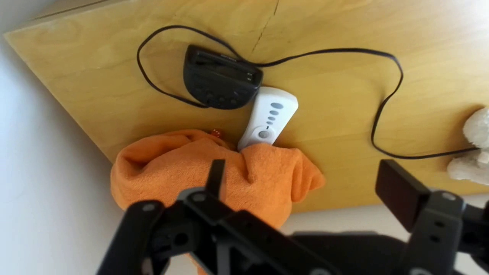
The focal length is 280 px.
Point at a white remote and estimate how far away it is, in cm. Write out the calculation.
Position in the image: (276, 106)
Opposite edges: (250, 116), (283, 128)
Size in the image = √((283 − 250)² + (128 − 116)²) = 35 px
Physical size ≈ 5.0 cm
Depth = focal length × physical size ÷ size in the image = 280 × 5.0 ÷ 35 = 40.0 cm
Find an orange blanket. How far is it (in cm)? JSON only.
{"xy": [162, 165], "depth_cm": 36.8}
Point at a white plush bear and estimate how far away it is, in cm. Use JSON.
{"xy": [467, 167], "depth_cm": 45.4}
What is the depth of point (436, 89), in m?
0.39
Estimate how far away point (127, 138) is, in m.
0.46
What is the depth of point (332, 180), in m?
0.53
